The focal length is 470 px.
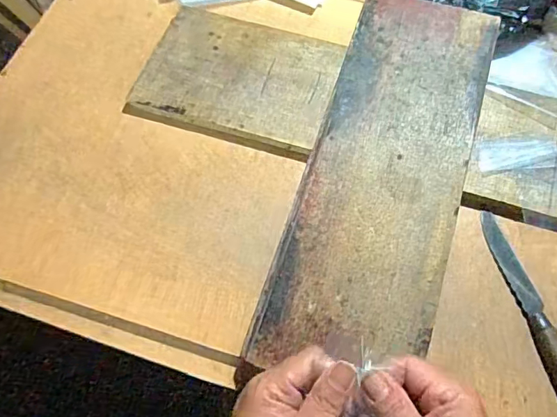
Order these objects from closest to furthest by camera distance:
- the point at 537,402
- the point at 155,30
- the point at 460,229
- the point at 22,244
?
1. the point at 537,402
2. the point at 460,229
3. the point at 22,244
4. the point at 155,30

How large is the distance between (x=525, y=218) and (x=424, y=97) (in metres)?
0.189

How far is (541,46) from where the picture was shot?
0.604 metres

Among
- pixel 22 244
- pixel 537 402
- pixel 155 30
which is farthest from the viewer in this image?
pixel 155 30

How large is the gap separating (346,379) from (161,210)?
0.354 m

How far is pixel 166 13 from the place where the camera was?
0.697 metres

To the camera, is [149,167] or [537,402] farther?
[149,167]

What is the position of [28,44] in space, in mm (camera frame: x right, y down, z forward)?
(-346, -234, 698)

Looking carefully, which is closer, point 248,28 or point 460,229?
point 460,229

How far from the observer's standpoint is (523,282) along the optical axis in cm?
50.9

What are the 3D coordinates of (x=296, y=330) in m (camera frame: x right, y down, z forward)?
(0.021, 0.123, 0.503)

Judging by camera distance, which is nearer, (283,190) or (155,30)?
(283,190)

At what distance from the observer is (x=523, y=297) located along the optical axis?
501 mm

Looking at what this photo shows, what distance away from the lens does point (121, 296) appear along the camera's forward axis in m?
0.578

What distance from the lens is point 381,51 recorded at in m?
0.569

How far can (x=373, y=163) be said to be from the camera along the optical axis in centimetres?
53.6

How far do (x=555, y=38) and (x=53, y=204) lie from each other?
0.709 meters

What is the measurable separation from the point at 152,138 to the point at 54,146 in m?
0.121

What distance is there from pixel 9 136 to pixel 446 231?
1.827 feet

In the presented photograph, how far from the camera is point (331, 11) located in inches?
26.26

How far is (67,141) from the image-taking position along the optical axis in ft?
2.115

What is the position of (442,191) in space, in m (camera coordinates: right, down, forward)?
(0.188, -0.019, 0.515)

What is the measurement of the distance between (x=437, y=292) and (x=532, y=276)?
12.3cm
